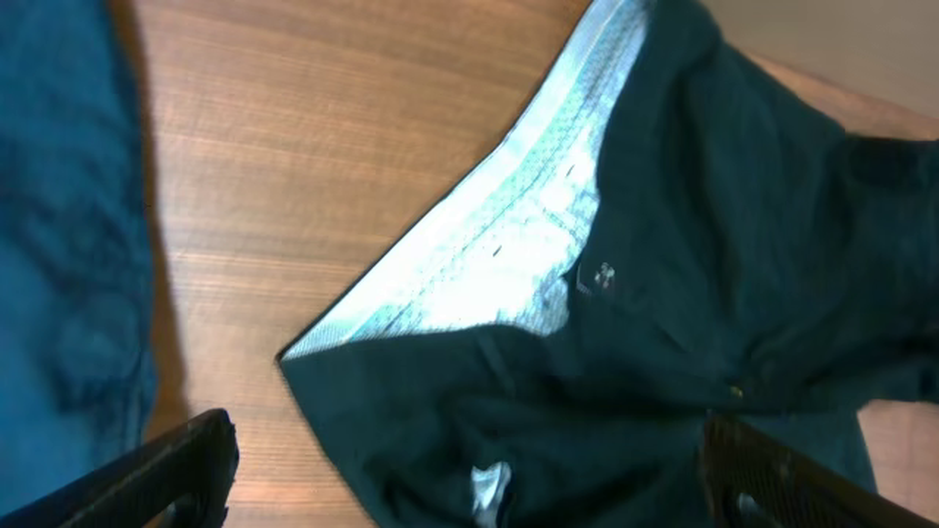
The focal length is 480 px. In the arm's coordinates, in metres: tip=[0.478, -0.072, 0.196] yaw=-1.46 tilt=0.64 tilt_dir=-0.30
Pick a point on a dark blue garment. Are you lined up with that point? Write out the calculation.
Dark blue garment: pixel (77, 283)
Spot straight below the gripper: (369, 359)
Offset right in the picture: about -0.137 m
Offset up in the picture: about 0.037 m
Picture right, in the arm's axes = (cos(yaw), sin(yaw)) = (cos(-1.46), sin(-1.46)) = (0.111, -0.994)
Picture up, in the arm's axes = (-sin(yaw), cos(yaw)) = (0.994, 0.111)
Move = offset right * picture right + offset up * picture up = -0.137 * (0.111, -0.994) + 0.037 * (0.994, 0.111) = (0.022, 0.140) m
New position = tip + move = (0.478, -0.072) + (0.022, 0.140) = (0.500, 0.068) m
Distance to move = sqrt(0.022^2 + 0.140^2) = 0.142 m
Lined up (within 0.02 m)? 0.142 >= 0.02, so no
